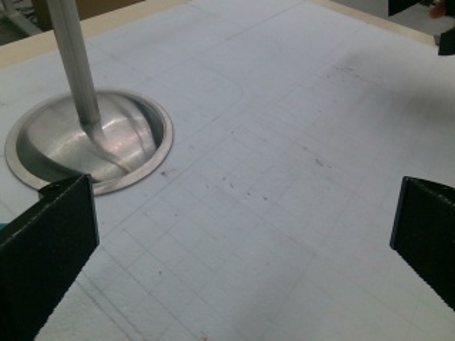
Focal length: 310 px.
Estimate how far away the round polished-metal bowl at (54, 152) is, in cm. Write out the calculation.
Actual size ≈ 14.5 cm
Opposite edges: (6, 142), (171, 142)
Size in the image = 171 - 6 = 165 px
Depth = focal length · actual size / size in the image = 310 · 14.5 / 165 = 27.2 cm
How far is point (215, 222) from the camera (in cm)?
24.0
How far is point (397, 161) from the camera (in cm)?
30.8
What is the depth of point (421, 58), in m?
0.468
